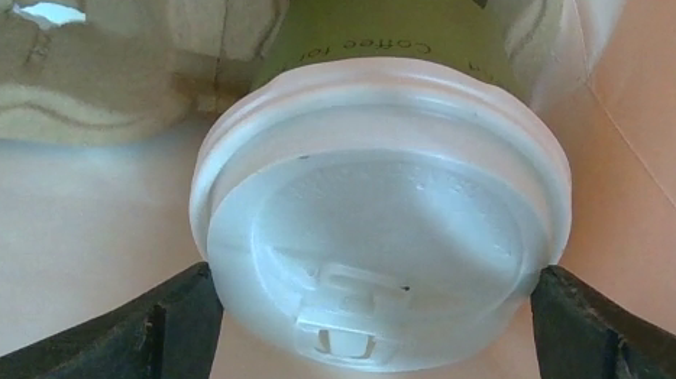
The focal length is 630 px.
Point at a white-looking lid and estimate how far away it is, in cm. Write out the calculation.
Position in the image: (382, 211)
Endpoints: (191, 214), (571, 214)
Size in pixels = 571 - 191 = 380 px
True size ≈ 7.8 cm
Depth = focal length × true size / size in pixels = 630 × 7.8 / 380 = 12.9 cm
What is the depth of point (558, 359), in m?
0.122
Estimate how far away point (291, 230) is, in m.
0.125
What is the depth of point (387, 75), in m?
0.116
